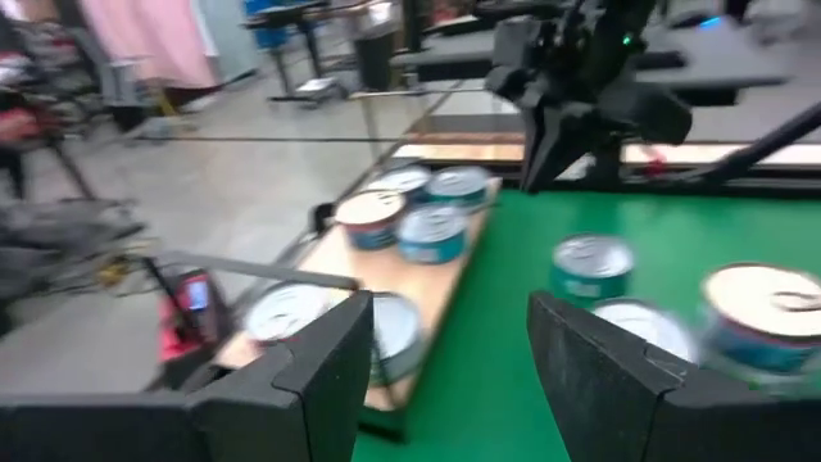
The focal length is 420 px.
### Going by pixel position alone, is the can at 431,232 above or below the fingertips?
above

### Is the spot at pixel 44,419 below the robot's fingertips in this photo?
yes

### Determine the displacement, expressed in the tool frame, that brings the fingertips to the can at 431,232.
0.8 cm to the right, 10.5 cm down and 35.1 cm forward

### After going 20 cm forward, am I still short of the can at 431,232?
yes

